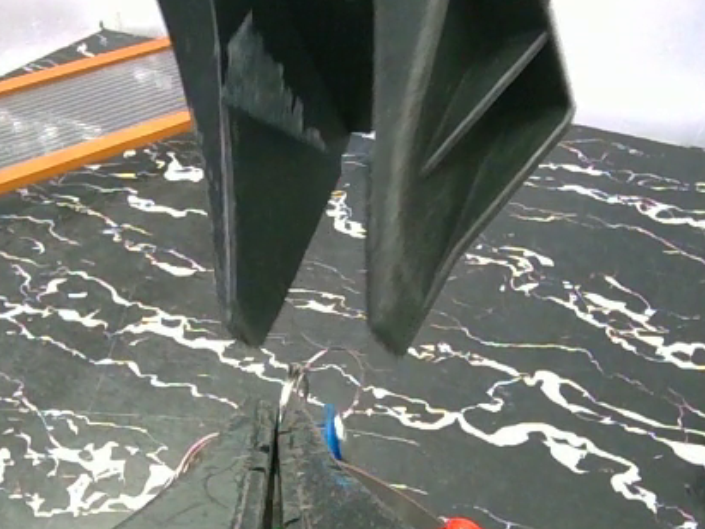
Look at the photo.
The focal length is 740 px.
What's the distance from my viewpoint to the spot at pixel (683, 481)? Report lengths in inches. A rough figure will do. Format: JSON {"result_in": 14}
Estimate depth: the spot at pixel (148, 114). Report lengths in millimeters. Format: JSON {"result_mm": 652}
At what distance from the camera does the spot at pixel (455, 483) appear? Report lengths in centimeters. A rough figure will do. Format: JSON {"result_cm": 35}
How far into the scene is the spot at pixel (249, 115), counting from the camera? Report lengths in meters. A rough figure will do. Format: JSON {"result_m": 0.18}
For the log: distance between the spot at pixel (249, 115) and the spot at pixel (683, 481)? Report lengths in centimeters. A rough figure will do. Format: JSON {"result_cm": 29}
